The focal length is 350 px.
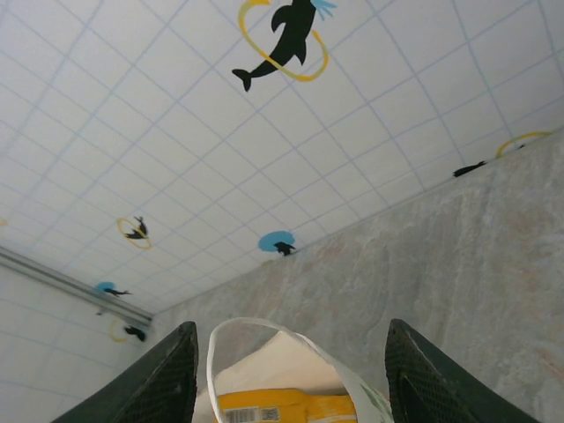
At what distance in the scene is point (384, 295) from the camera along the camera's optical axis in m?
0.521

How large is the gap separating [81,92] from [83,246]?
43.2 centimetres

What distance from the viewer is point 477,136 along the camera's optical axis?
1.701 ft

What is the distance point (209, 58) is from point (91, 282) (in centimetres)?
75.5

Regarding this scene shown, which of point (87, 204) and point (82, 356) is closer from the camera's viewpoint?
point (87, 204)

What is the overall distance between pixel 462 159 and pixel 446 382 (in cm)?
56.6

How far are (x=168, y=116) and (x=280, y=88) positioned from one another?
0.603 feet

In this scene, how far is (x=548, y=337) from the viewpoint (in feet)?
1.172

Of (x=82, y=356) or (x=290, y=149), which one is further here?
(x=82, y=356)

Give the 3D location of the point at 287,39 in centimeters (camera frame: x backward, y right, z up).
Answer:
(-43.7, 0.3, 22.0)

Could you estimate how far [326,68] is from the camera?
0.460 meters

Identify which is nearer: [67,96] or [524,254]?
[524,254]

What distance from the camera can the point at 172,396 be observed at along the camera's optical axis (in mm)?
77

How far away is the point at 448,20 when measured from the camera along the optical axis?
0.406m

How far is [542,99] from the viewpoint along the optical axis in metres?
0.468

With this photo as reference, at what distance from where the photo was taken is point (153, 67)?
1.568 feet

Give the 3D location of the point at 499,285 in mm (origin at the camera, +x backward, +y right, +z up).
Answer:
(-417, 261, -90)
